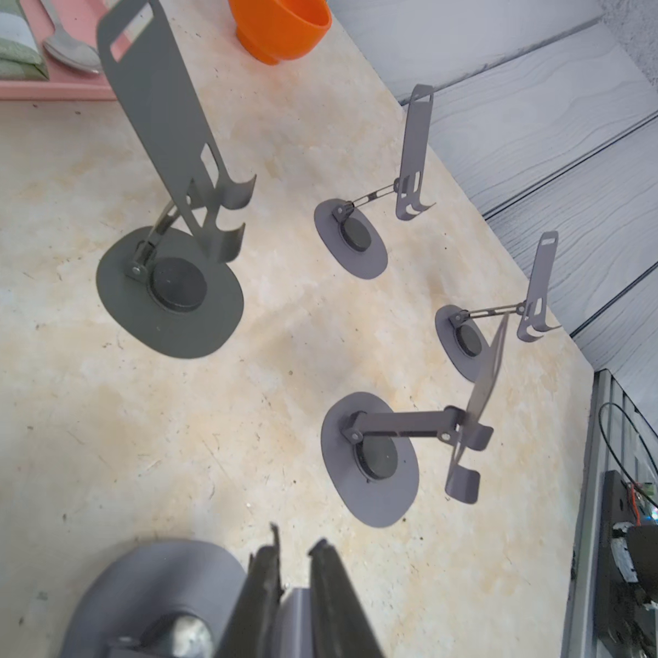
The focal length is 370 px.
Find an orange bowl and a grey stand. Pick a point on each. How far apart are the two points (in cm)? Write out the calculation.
Orange bowl: at (283, 28), depth ≈ 33.9 cm
Grey stand: at (159, 279), depth ≈ 21.4 cm
Offset in the image plane ≈ 24.9 cm
Depth offset = 33.9 - 21.4 = 12.5 cm
Distance = sqrt(offset in the image plane^2 + depth offset^2) = sqrt(24.9^2 + 12.5^2) = 27.9 cm
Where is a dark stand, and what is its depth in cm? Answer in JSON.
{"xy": [352, 240], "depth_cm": 33.8}
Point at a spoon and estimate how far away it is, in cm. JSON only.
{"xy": [67, 49], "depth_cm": 23.3}
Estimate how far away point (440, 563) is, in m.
0.25
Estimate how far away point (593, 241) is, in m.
0.52
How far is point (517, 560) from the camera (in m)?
0.29
